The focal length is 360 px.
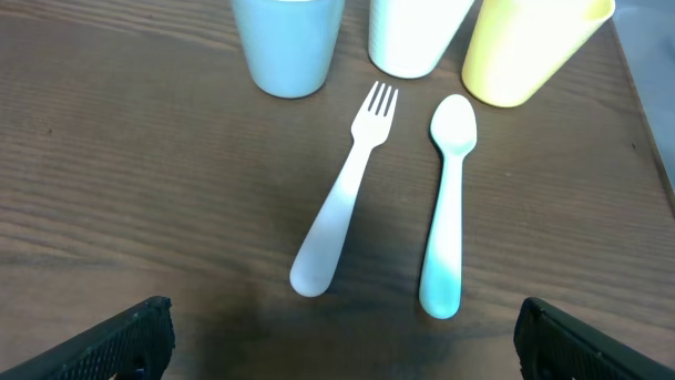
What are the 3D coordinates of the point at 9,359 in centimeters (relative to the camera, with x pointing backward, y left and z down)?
(-16.1, 14.8, 7.6)

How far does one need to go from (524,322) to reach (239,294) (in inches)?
5.51

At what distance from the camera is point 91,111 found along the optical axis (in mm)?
239

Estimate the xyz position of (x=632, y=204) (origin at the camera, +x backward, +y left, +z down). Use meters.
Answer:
(-0.244, -0.203, 0.010)

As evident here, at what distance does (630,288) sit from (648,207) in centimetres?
7.1

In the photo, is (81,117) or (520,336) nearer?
(520,336)

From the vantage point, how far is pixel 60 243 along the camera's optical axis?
191 mm

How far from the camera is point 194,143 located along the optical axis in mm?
233

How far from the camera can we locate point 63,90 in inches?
9.66

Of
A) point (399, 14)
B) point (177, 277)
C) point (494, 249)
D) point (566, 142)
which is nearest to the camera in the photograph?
point (177, 277)

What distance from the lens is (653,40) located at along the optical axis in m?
0.358

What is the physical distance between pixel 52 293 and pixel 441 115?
25.4 centimetres

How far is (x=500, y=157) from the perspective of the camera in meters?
0.254

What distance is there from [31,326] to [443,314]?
0.658 feet

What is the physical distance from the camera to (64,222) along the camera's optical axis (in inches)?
7.77

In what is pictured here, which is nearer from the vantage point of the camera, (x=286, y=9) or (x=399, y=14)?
(x=286, y=9)

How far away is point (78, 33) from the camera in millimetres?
277

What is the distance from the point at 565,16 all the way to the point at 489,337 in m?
0.185

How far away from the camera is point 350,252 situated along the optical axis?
205mm

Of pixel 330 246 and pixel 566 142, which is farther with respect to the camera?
pixel 566 142

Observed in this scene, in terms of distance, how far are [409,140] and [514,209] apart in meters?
0.083

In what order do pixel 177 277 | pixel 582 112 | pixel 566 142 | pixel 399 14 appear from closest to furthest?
pixel 177 277 → pixel 399 14 → pixel 566 142 → pixel 582 112

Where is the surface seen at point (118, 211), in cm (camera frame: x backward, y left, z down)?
(-20.4, 12.5, 1.2)
